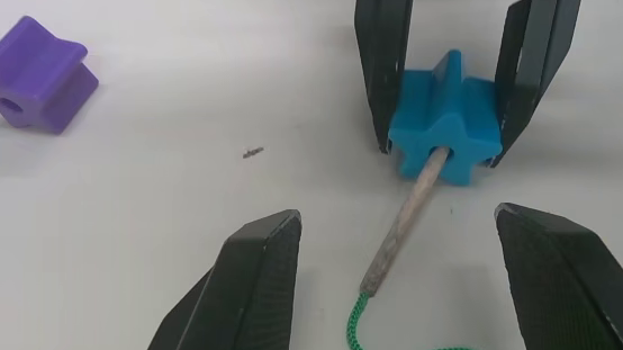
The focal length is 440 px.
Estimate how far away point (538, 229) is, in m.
0.079
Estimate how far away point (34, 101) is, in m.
0.145
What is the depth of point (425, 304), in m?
0.112
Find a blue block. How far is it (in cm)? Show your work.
Pixel: (444, 132)
Edges: (389, 127), (496, 112)
Size in the image = √((496 - 389)² + (127 - 112)²) = 108 px
Physical size ≈ 3.0 cm
Depth = focal length · physical size / size in the image = 440 · 3.0 / 108 = 12.2 cm
